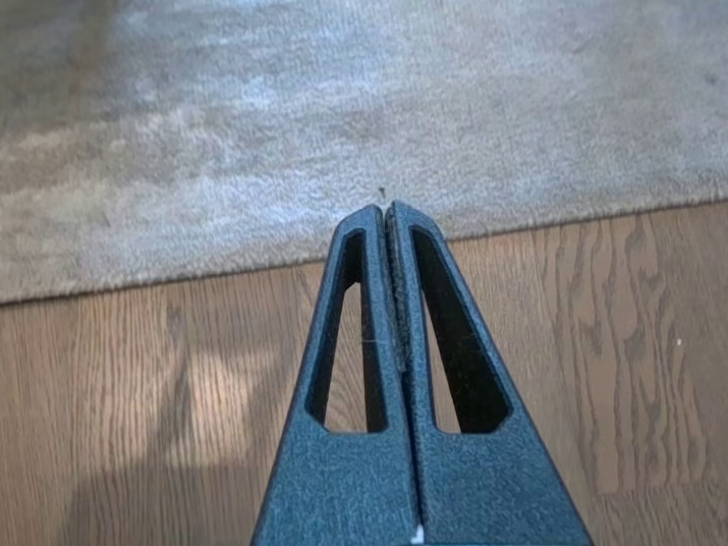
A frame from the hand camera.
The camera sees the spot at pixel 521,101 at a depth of 72.0 centimetres.
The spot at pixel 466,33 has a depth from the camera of 73.8 centimetres.
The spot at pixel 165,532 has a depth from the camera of 64.0 centimetres.
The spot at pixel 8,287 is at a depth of 67.9 centimetres.
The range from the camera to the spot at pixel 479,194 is 69.9 centimetres.
